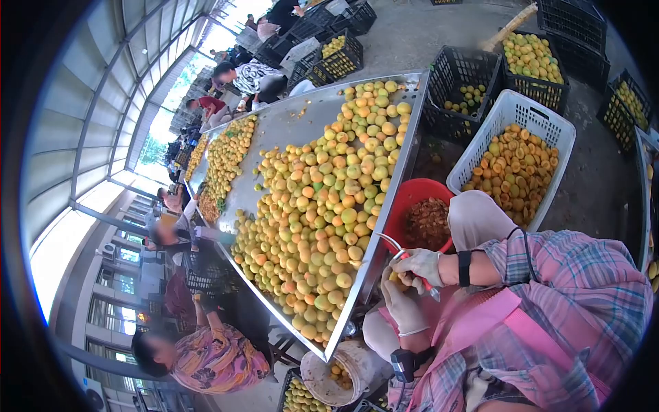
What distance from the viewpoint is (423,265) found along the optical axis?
1.170ft

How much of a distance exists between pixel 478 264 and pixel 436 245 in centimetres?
47.4

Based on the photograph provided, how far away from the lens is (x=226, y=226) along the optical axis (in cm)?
130.4

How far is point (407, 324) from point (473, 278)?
0.15 m

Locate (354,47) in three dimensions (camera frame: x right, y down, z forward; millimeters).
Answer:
(74, -1456, 1514)

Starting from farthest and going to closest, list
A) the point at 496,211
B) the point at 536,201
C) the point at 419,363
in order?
the point at 536,201
the point at 496,211
the point at 419,363

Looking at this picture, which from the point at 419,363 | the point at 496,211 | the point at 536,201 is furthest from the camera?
the point at 536,201

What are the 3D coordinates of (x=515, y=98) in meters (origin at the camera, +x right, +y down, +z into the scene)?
(0.682, -0.442, 0.555)

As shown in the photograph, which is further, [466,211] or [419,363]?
[466,211]

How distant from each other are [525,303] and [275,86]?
2.29 meters

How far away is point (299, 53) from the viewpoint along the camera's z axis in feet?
6.80

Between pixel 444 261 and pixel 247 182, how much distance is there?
126.9cm

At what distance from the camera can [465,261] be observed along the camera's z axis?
324mm

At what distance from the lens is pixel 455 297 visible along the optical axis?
0.44 metres

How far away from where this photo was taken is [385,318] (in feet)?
1.57

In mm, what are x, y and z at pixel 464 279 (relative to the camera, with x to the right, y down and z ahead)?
(214, 130, 326)

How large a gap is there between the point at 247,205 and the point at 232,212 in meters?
0.23

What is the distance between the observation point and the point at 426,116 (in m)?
0.91

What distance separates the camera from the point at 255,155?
1.30 metres

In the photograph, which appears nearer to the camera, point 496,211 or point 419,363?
point 419,363

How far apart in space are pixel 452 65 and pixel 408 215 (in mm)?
882

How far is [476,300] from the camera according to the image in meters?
0.33
